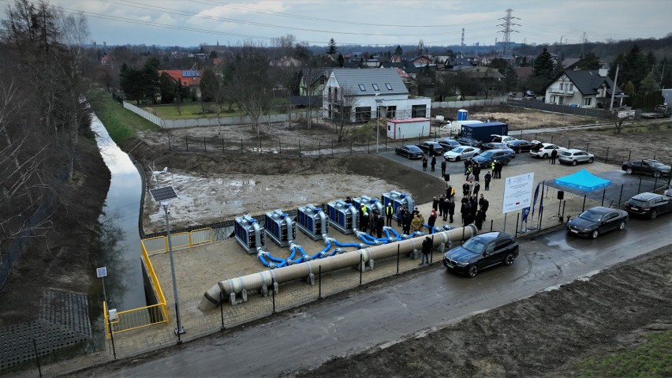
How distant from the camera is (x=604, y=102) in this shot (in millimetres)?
72438

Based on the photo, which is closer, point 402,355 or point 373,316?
point 402,355

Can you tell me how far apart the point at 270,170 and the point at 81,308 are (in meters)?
21.5

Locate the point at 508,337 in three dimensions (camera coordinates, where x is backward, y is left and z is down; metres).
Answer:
(-13.23, -5.11, 4.39)

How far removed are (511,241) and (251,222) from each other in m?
11.7

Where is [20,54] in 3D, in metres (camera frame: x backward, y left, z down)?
(-30.16, 21.28, -9.11)

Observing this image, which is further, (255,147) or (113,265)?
(255,147)

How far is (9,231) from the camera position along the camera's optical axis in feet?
67.2

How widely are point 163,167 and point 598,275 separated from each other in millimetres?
33908

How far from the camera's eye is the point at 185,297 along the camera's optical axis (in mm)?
16734

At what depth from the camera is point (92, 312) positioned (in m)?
18.0

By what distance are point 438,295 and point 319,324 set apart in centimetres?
459

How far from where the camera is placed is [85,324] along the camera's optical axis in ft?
52.0

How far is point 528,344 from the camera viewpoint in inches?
506

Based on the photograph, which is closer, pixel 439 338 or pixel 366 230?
pixel 439 338

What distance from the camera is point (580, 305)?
1494cm

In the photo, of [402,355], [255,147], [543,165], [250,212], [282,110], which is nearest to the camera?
[402,355]

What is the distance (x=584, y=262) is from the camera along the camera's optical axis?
18625 millimetres

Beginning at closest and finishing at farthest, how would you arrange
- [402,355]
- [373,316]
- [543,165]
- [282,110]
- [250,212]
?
[402,355]
[373,316]
[250,212]
[543,165]
[282,110]

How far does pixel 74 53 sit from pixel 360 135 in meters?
26.4

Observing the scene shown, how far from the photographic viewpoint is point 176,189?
1299 inches

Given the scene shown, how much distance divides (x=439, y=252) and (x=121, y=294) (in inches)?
572

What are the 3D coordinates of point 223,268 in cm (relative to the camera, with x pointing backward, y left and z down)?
(-1911, 481, 341)
